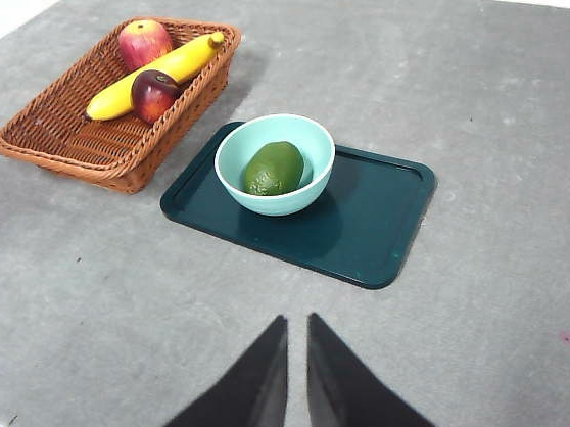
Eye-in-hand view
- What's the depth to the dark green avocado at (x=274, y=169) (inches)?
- I'd say 17.8 inches.
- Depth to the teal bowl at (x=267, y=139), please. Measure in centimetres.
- Depth: 48.7 centimetres.
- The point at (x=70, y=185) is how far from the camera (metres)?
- Somewhere near 0.555 metres.
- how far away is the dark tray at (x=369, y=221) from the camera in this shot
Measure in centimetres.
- Maybe 46.0 centimetres.
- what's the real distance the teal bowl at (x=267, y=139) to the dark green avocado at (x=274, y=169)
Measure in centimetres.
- approx 4.9 centimetres
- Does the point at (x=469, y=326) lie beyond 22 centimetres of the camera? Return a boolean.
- true
